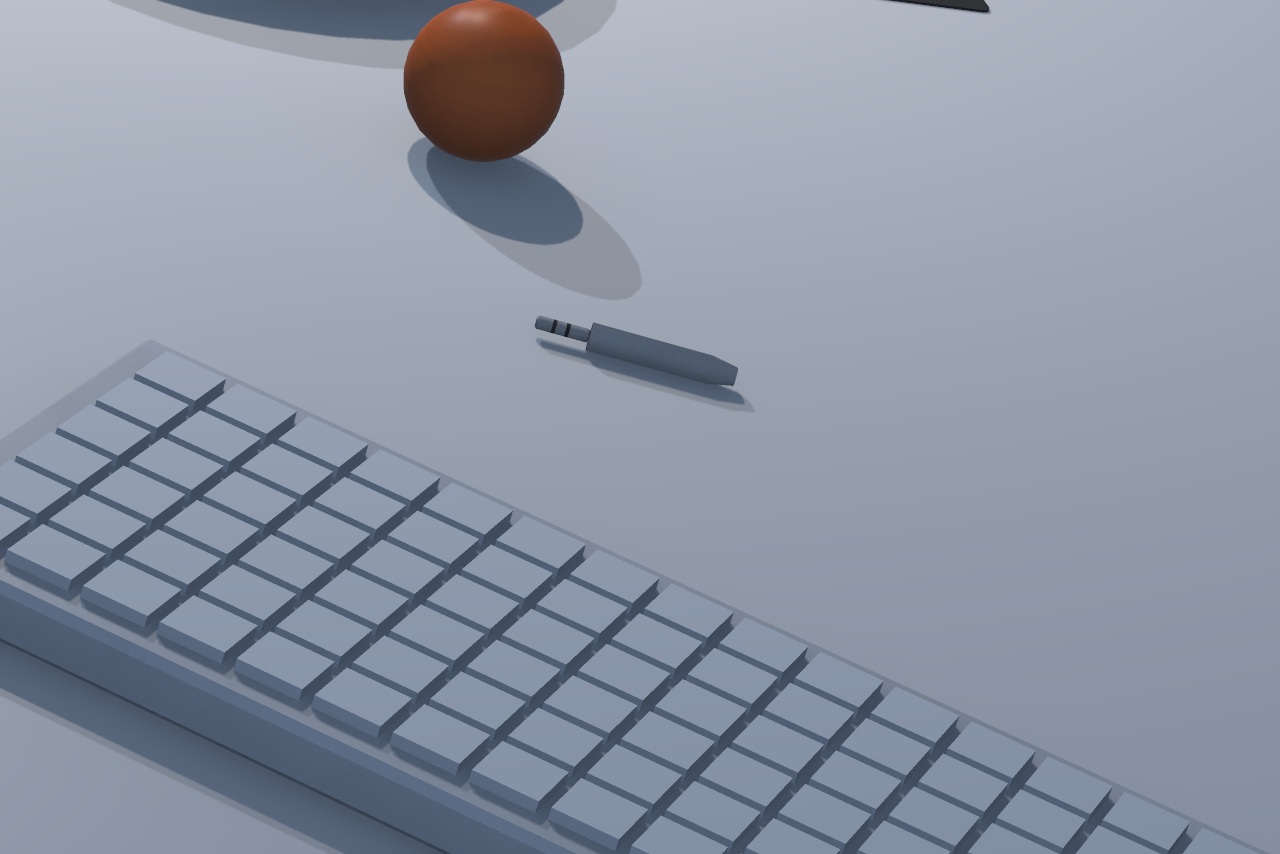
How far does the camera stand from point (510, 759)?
3.814ft

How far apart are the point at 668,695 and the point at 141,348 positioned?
167 millimetres

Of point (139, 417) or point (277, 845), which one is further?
point (139, 417)

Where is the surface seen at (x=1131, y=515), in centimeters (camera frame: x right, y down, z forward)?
(12.4, 2.2, 138.5)

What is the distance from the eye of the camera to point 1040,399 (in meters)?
1.429

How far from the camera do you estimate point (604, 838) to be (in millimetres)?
1148

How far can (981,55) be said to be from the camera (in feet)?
5.334

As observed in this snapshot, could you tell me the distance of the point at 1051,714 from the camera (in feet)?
4.204

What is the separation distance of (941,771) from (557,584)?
10.0 cm

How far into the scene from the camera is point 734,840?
3.801 feet

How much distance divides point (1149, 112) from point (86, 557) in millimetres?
526

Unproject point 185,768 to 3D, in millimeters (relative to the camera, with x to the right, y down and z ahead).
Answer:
(-96, 72, 1157)

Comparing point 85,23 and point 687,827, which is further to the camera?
point 85,23

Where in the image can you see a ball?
[483, 80]

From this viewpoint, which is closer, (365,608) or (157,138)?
(365,608)

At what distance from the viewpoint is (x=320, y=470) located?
125.2 centimetres

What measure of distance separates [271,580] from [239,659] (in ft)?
0.130

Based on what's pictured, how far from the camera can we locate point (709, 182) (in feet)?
4.896
